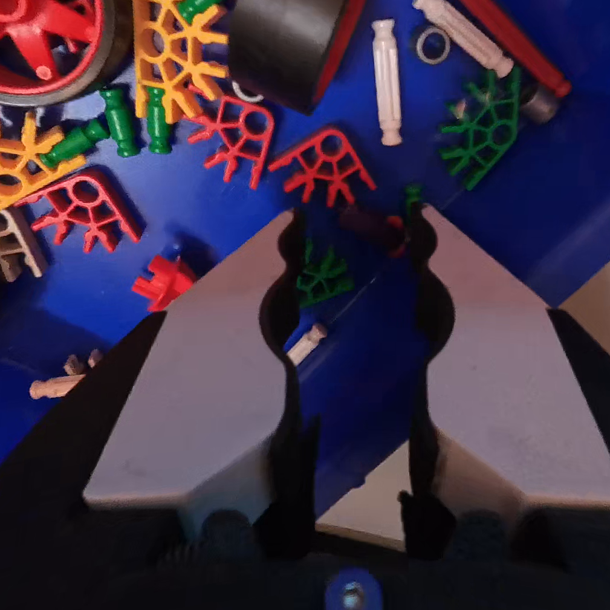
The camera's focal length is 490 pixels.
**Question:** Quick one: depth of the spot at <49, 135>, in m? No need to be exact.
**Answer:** About 0.13 metres.

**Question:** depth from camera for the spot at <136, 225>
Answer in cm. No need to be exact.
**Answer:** About 15 centimetres.

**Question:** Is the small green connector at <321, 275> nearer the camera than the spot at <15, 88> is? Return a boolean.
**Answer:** False

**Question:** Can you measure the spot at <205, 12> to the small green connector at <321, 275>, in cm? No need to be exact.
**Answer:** About 8 centimetres.

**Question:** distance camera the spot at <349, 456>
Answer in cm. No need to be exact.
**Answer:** About 15 centimetres.

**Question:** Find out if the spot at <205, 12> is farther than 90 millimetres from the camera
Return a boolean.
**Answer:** True

